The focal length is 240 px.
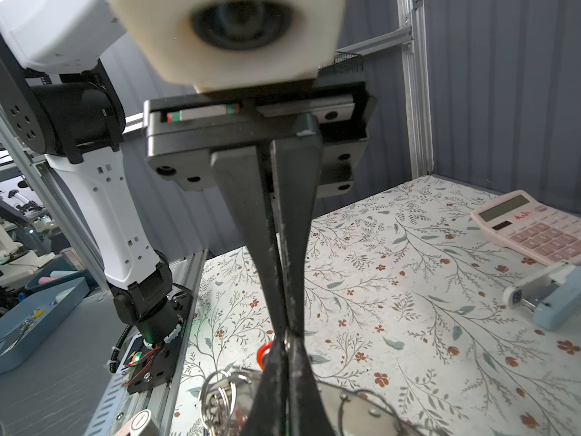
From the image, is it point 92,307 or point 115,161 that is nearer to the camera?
point 115,161

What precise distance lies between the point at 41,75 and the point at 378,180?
2.549ft

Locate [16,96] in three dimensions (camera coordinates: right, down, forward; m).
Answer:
(-0.279, -0.116, 0.243)

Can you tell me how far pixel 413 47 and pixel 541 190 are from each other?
1.497 feet

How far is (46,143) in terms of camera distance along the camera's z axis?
0.260 meters

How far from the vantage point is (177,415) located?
33.0 cm

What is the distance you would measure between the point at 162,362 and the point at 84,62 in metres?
0.405

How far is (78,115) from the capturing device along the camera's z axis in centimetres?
27.2

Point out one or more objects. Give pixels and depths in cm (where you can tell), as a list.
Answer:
- light blue stapler (557, 298): 28.7 cm
- keyring (262, 355)
- pink calculator (541, 230): 39.3 cm

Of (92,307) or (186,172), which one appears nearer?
(186,172)

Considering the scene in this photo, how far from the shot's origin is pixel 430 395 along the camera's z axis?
0.879 feet

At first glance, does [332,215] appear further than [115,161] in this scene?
Yes

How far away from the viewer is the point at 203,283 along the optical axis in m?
0.594

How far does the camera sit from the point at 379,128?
0.746 meters

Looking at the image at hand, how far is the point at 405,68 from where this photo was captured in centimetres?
69.8

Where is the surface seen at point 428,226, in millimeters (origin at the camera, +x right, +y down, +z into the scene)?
(294, 17, 523)

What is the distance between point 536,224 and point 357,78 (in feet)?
1.593

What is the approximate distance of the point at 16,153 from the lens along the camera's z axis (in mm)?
559
